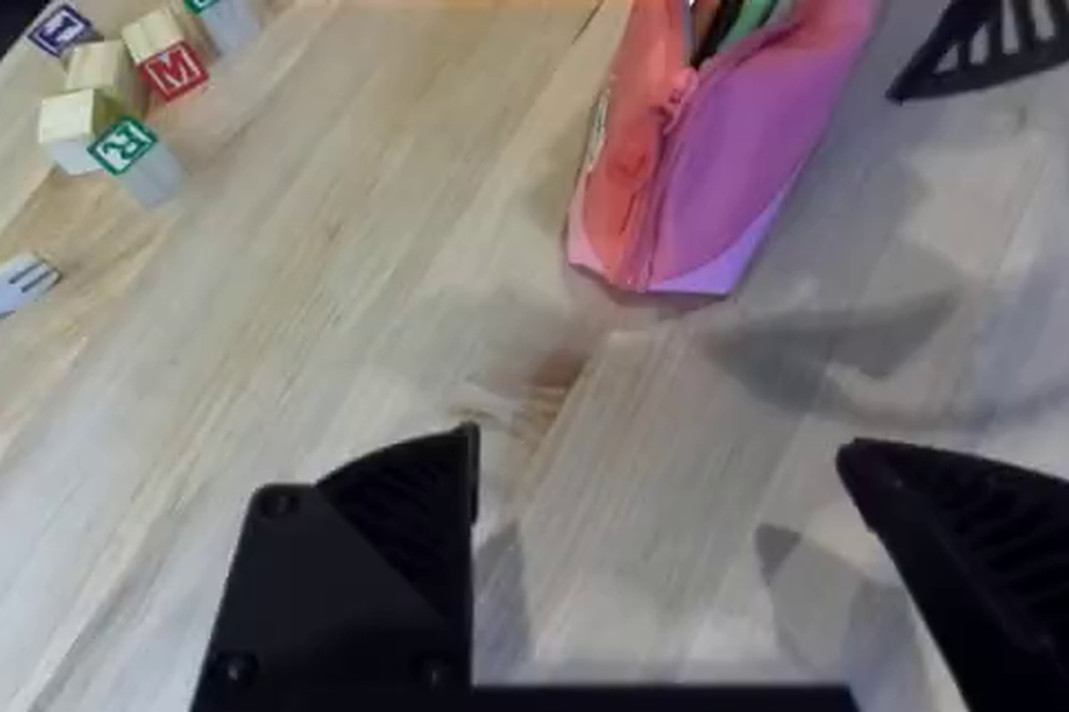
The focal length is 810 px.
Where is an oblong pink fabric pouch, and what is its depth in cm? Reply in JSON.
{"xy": [704, 140], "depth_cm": 30.3}
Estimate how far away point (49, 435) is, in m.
0.390
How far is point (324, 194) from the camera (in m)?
0.415
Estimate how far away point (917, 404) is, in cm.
33.1
